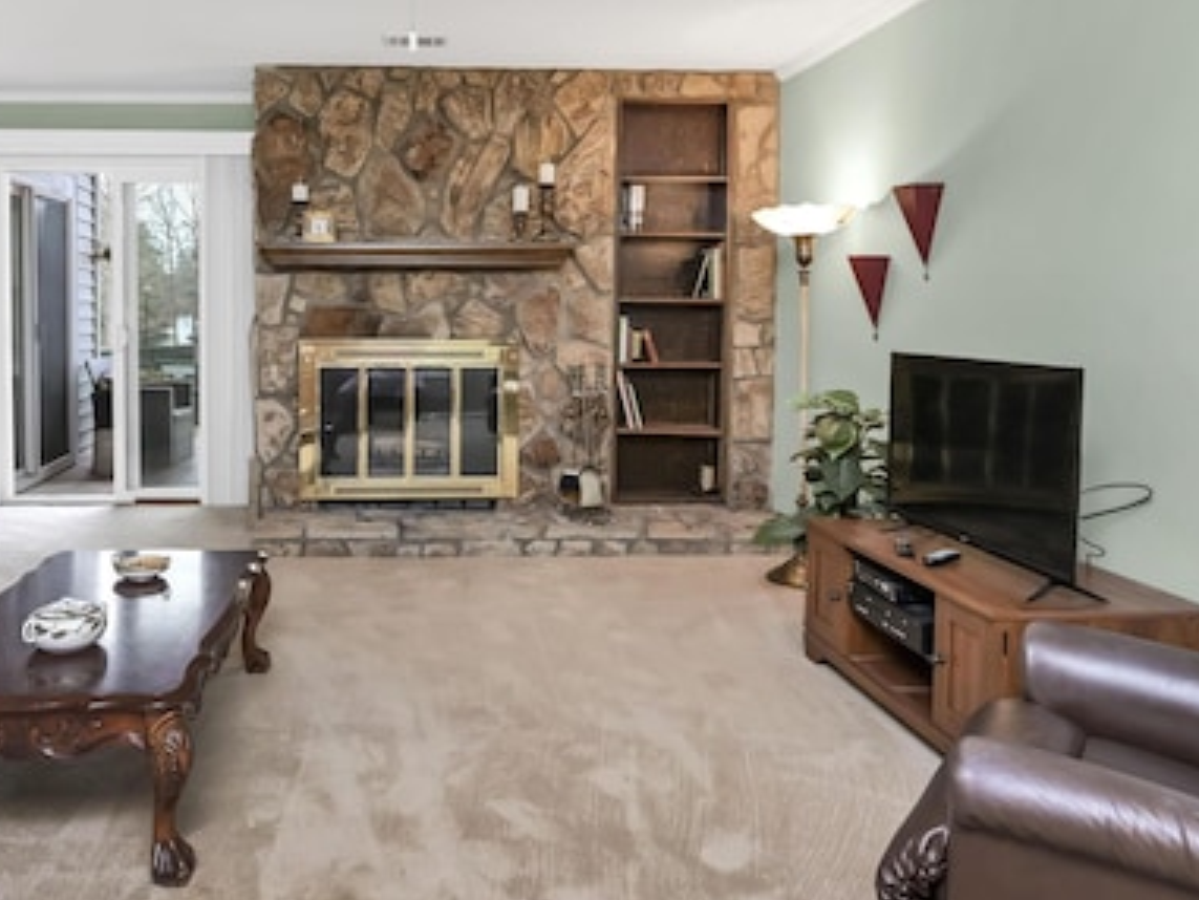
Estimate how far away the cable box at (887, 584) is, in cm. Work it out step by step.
Opposite edges: (852, 569), (932, 604)
Real size ≈ 26.6 cm
Size in the image = √((932 − 852)² + (604 − 569)²) = 87 px
Focal length ≈ 1000 px
Depth = focal length × real size / size in the image = 1000 × 26.6 / 87 = 305.7 cm
